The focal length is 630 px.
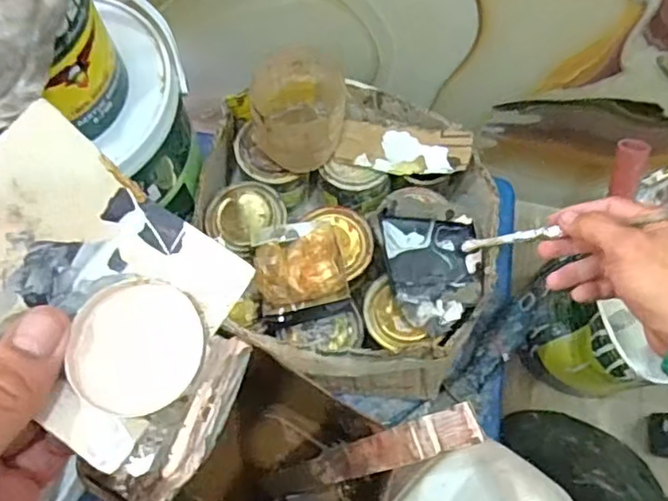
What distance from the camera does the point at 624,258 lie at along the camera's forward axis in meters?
0.401

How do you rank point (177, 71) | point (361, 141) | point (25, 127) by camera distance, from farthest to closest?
point (361, 141)
point (177, 71)
point (25, 127)

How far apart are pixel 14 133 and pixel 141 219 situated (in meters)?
0.046

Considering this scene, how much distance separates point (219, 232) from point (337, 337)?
136 millimetres

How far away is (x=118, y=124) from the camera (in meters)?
0.431

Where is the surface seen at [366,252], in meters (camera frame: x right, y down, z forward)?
(0.027, 0.002, 0.541)

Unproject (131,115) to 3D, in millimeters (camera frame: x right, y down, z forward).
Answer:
(-138, -92, 434)

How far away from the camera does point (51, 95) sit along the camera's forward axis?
376 mm

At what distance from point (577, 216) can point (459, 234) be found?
11.8 centimetres

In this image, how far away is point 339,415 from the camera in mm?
573

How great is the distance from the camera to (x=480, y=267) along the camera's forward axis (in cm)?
52.2

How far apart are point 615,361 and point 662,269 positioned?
0.663 feet

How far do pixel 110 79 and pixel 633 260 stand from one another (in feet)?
1.176

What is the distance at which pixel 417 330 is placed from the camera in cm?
51.2

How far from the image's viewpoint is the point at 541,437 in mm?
595

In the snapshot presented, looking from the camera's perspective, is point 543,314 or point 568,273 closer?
point 568,273

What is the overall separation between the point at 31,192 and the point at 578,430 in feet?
1.832

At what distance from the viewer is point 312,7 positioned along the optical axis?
1.865 ft

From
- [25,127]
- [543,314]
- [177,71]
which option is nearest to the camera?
[25,127]

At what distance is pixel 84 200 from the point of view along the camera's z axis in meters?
0.202

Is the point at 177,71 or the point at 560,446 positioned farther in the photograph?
the point at 560,446

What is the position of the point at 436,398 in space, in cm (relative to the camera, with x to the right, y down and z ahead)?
(9.1, 13.1, 56.2)

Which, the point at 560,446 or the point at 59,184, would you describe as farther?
the point at 560,446
